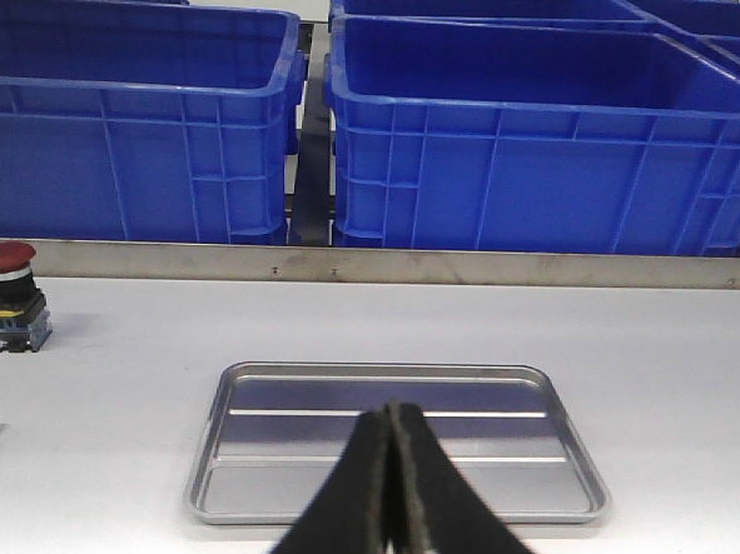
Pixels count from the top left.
Along where the gripper points, the separation between its tips and the shallow grey ribbed metal tray located at x=281, y=418 is 253 millimeters.
In the photo, the shallow grey ribbed metal tray located at x=281, y=418 is found to the left of the gripper.
